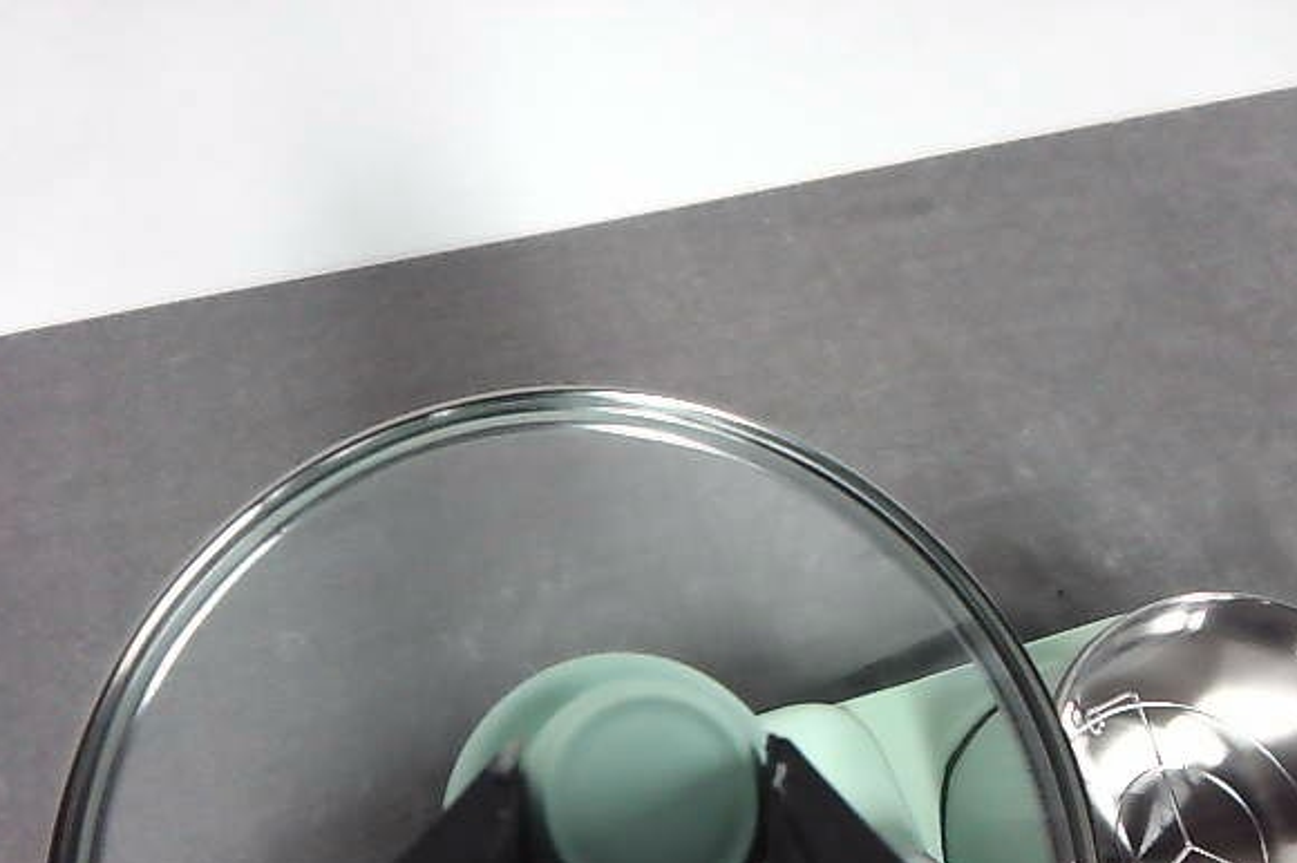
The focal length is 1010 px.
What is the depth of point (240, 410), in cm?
51.6
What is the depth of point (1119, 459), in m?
0.549
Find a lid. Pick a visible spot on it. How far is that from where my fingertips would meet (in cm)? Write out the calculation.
Where the fingertips would meet: pixel (651, 781), depth ≈ 12.3 cm
Lid: pixel (455, 564), depth ≈ 43.3 cm
Ahead = object depth - fingertip depth = 43.3 - 12.3 = 31.0 cm
Right of the fingertips ≈ -8.1 cm
Down from the fingertips ≈ -1.8 cm
Distance = √(ahead² + right² + down²) = √(31.0² + (-8.1)² + (-1.8)²) = 32.1 cm
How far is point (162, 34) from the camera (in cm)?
40.6
